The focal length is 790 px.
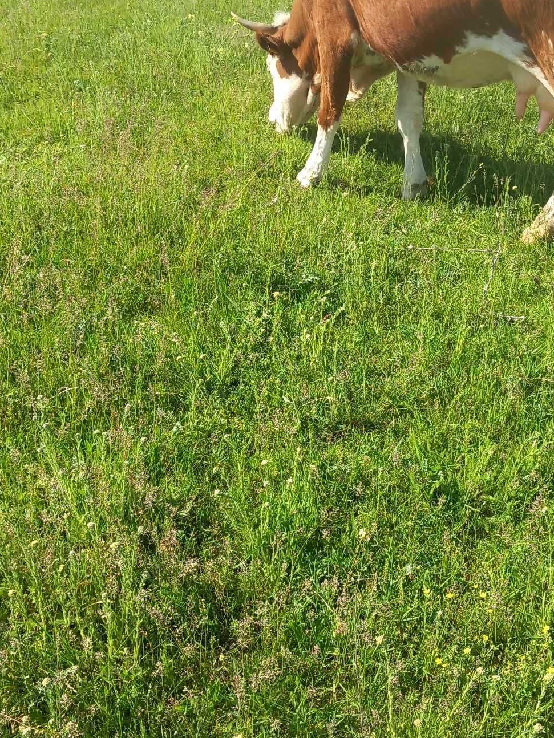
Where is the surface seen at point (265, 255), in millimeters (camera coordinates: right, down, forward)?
(-69, -675, 4649)

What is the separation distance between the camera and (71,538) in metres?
2.84

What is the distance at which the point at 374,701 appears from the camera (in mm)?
2433

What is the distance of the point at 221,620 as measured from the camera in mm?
2684

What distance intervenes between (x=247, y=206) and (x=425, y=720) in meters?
3.60

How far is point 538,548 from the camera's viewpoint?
2.91 meters

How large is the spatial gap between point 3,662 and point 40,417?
3.96ft

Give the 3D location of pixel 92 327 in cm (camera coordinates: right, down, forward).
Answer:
(-92, -21, 396)

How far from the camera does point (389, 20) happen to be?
5039 millimetres

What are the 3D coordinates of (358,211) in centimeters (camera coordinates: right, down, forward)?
(55, -107, 530)

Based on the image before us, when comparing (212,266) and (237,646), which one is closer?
(237,646)

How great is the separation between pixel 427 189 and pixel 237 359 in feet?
8.68

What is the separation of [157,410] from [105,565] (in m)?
0.87

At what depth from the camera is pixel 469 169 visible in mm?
6029

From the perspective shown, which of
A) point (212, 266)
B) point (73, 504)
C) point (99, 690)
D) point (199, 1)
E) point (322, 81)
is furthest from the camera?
point (199, 1)

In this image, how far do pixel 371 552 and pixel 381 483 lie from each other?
0.35 meters

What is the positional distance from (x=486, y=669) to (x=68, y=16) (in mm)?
8366

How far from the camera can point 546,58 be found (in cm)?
429

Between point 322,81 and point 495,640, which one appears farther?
point 322,81

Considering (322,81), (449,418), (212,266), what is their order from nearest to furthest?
(449,418) → (212,266) → (322,81)

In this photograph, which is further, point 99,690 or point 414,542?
point 414,542

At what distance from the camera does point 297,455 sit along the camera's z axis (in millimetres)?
3208

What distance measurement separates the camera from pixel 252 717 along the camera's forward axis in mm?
2361
